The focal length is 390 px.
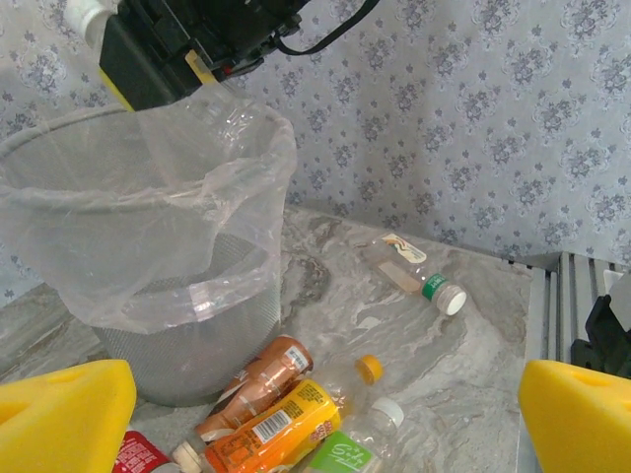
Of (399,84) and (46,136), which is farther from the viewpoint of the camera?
(399,84)

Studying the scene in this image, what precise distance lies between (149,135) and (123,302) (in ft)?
0.834

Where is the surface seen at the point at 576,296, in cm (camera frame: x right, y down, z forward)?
(39.0, 9.0, 58.3)

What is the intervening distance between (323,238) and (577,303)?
413 millimetres

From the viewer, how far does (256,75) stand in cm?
77.4

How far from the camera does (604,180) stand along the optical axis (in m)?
0.589

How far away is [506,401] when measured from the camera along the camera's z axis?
44.2 centimetres

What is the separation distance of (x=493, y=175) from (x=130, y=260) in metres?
0.594

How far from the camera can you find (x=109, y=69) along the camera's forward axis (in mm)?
253

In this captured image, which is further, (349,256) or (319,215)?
(319,215)

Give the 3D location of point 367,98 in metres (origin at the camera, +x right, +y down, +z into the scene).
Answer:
(0.085, -0.251, 0.696)

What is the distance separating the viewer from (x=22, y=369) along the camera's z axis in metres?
0.481

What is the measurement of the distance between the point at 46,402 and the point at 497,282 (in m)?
0.635

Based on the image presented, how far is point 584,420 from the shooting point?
71 millimetres

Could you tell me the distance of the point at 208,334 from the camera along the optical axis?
0.376 m

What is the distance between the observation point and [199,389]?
42.4 centimetres

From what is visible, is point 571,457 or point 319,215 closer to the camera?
point 571,457

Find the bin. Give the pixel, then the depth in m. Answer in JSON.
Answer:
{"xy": [149, 227], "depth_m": 0.267}

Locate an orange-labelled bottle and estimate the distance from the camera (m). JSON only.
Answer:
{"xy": [271, 429], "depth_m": 0.355}
